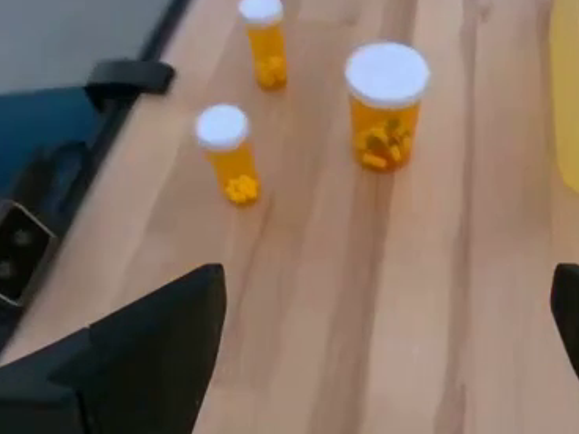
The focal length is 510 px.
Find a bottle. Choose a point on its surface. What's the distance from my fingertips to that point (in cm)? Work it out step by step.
Where the fingertips would meet: pixel (388, 282), depth ≈ 10.9 cm
Bottle: pixel (387, 73), depth ≈ 27.1 cm
Ahead = object depth − fingertip depth = 27.1 − 10.9 = 16.2 cm
Right of the fingertips ≈ 1.6 cm
Down from the fingertips ≈ -8.4 cm
Distance = √(ahead² + right² + down²) = √(16.2² + 1.6² + (-8.4)²) = 18.3 cm
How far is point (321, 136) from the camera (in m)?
0.334
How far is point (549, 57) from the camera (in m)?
0.372
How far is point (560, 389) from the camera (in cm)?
24.4
